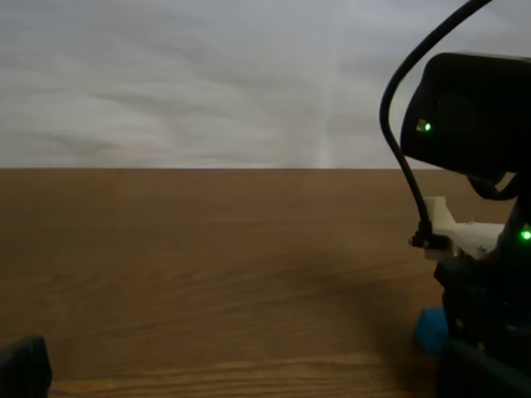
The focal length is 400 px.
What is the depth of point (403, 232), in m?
0.512
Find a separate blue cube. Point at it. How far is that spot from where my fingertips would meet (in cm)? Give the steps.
Where the fingertips would meet: at (239, 364), depth ≈ 9.6 cm
Separate blue cube: at (433, 325), depth ≈ 33.3 cm
Ahead = object depth - fingertip depth = 33.3 - 9.6 = 23.7 cm
Right of the fingertips ≈ 16.2 cm
Down from the fingertips ≈ 5.6 cm
Total distance = sqrt(ahead^2 + right^2 + down^2) = sqrt(23.7^2 + 16.2^2 + 5.6^2) = 29.2 cm
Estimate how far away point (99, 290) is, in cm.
37.6
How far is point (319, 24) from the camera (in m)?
0.567
